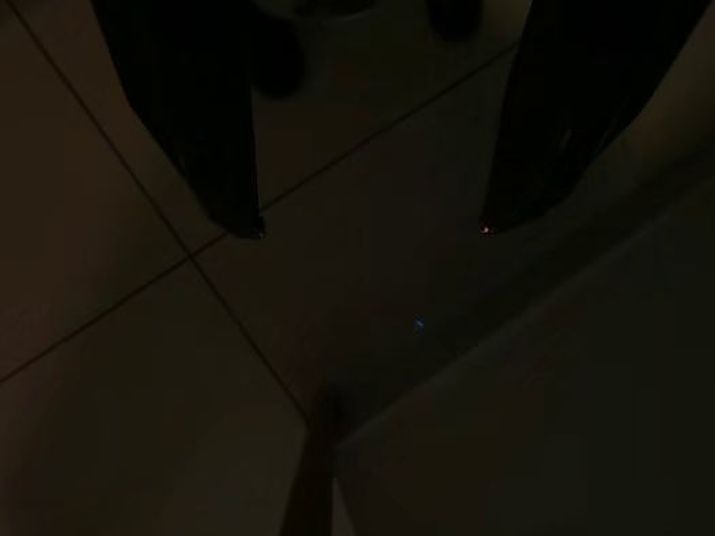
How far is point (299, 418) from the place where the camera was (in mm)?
707

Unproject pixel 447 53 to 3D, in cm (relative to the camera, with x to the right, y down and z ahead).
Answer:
(10.7, -25.6, 66.5)

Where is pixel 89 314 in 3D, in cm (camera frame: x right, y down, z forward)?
(-32.3, 5.6, 63.2)

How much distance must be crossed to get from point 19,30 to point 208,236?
0.286m

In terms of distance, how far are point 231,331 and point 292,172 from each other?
210 mm

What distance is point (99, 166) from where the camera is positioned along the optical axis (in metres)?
0.596

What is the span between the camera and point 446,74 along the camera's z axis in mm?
672

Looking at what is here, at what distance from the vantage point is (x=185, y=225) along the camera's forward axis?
631 mm

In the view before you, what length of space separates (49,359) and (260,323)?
0.853ft

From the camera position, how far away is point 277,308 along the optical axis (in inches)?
27.31

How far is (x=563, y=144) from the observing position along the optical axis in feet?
0.277

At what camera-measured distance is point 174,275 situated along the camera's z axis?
0.643m

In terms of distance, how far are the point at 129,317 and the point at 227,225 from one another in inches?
23.79

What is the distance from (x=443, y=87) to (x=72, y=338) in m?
0.544

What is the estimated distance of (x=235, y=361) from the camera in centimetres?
67.7

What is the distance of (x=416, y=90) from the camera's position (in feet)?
2.191

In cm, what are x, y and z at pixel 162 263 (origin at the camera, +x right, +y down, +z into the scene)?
(-23.2, -0.6, 63.5)
